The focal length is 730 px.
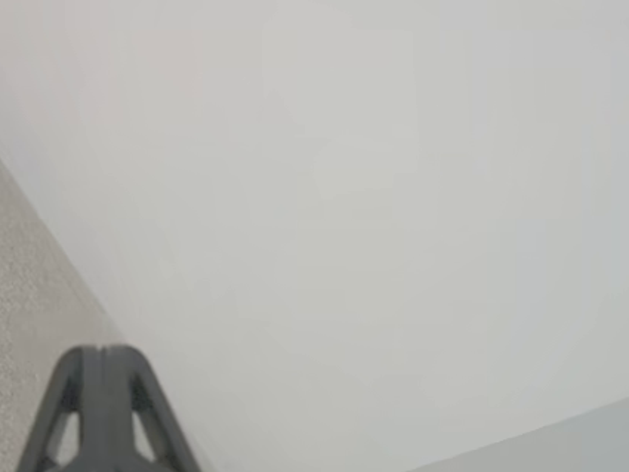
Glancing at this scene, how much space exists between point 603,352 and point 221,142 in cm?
49.7

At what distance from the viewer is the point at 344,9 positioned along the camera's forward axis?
24.50 inches

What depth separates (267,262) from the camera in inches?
28.82

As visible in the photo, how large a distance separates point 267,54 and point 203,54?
2.10 inches

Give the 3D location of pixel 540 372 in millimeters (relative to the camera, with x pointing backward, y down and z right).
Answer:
(-887, 150, 240)

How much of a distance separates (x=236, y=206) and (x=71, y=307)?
289 millimetres

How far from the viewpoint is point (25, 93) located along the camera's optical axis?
1.920ft

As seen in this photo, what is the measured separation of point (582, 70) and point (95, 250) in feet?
1.490

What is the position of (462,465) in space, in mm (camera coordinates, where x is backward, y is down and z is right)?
(-935, 274, 170)

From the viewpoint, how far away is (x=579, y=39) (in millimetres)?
684

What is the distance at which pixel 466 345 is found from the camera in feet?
2.771

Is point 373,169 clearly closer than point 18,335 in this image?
No

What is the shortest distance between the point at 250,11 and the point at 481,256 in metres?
0.345

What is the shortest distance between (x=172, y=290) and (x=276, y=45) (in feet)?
0.848

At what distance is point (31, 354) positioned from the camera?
1.103 ft

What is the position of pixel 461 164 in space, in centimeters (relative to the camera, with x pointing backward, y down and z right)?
(-72.5, -6.5, 12.8)

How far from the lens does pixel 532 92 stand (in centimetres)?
70.2

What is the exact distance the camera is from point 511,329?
846mm

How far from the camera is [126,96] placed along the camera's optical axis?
61.2 cm
